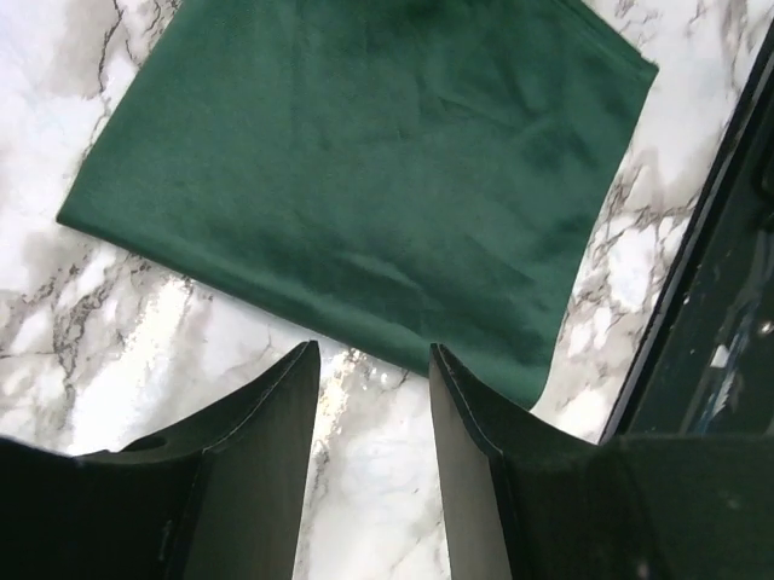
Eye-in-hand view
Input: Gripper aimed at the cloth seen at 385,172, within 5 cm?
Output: Yes
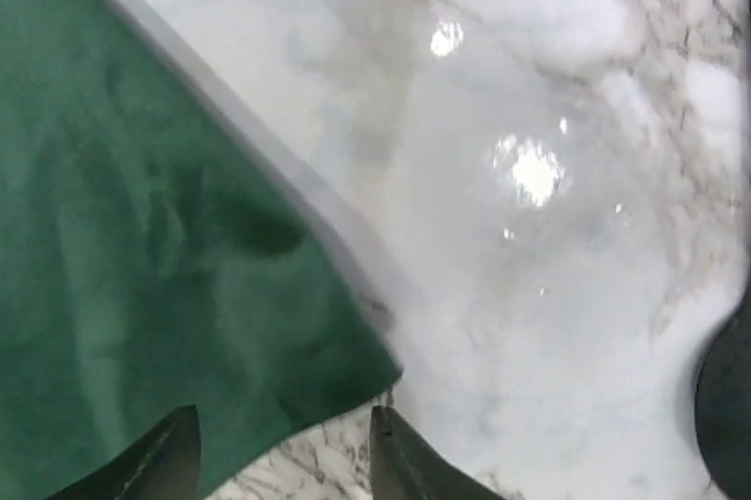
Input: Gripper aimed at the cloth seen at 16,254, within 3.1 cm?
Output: No
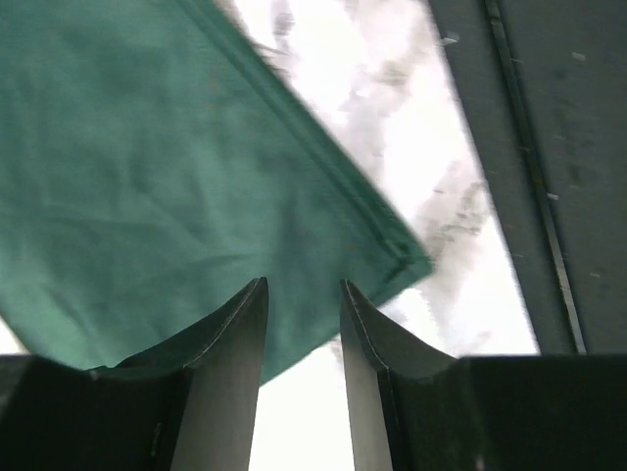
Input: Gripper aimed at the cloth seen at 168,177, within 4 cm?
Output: No
